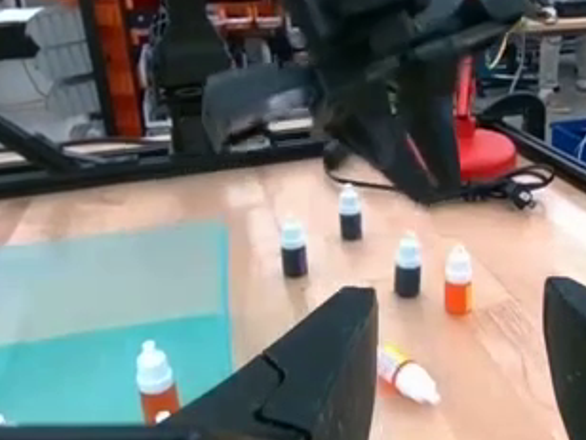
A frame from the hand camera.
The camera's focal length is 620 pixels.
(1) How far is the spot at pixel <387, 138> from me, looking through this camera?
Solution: The spot at pixel <387, 138> sits about 302 mm away.
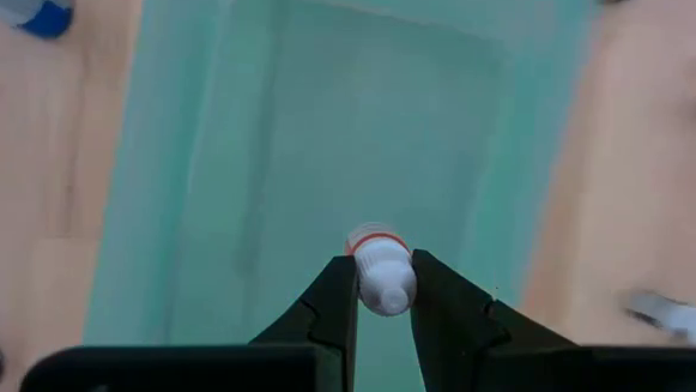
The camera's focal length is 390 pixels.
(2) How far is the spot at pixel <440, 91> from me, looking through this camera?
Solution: The spot at pixel <440, 91> sits about 221 mm away.
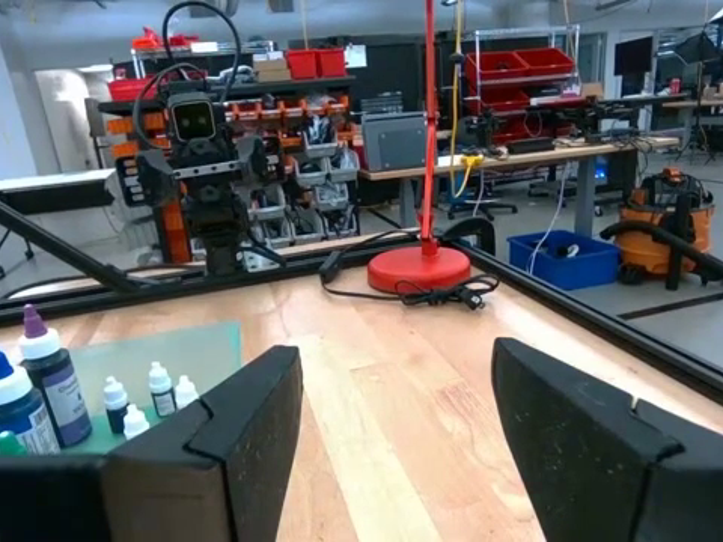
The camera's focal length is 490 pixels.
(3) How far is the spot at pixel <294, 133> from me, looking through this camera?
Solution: The spot at pixel <294, 133> sits about 2252 mm away.
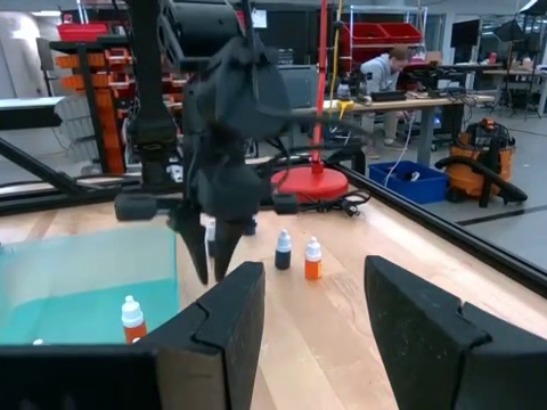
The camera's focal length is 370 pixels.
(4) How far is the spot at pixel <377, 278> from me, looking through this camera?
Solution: The spot at pixel <377, 278> sits about 94 mm away.
